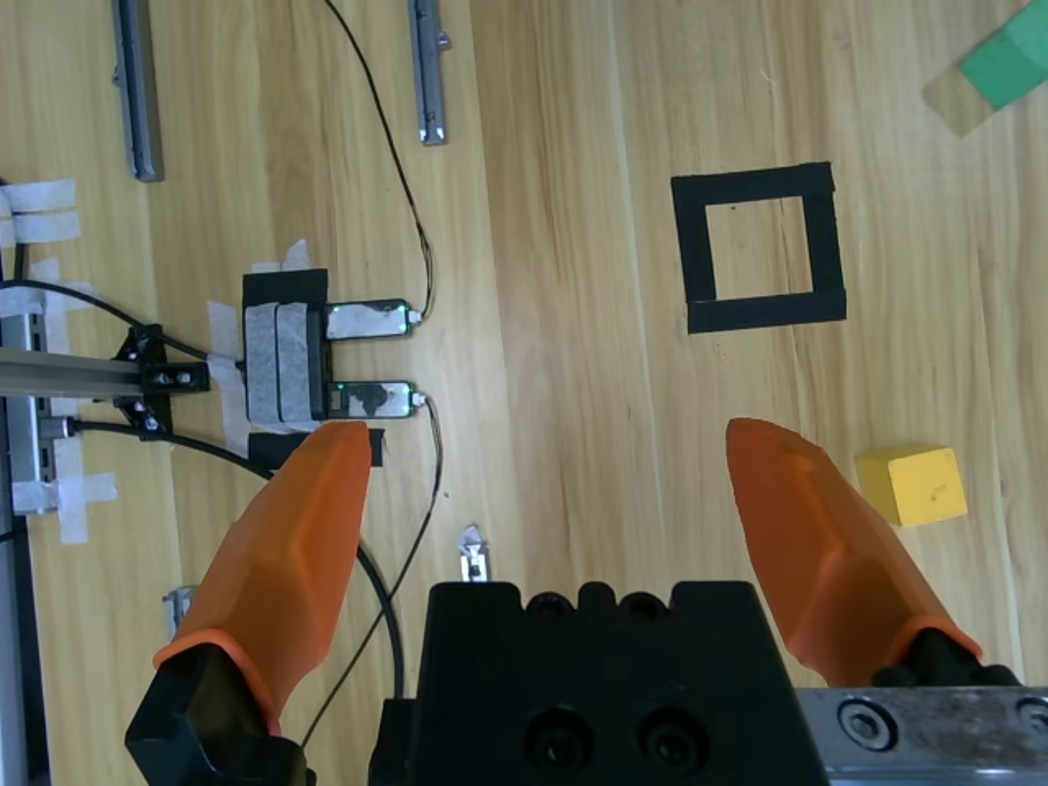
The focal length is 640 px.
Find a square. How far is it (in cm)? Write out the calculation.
Pixel: (760, 307)
Edge pixels: (679, 256), (837, 240)
Size in the image = √((837 - 679)² + (256 - 240)²) = 159 px
Actual size ≈ 10.2 cm
Depth = focal length × actual size / size in the image = 640 × 10.2 / 159 = 41.1 cm
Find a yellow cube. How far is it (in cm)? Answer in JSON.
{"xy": [914, 485], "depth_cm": 37.0}
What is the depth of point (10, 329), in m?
0.416
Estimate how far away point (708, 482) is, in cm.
41.2
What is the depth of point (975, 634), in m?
0.408
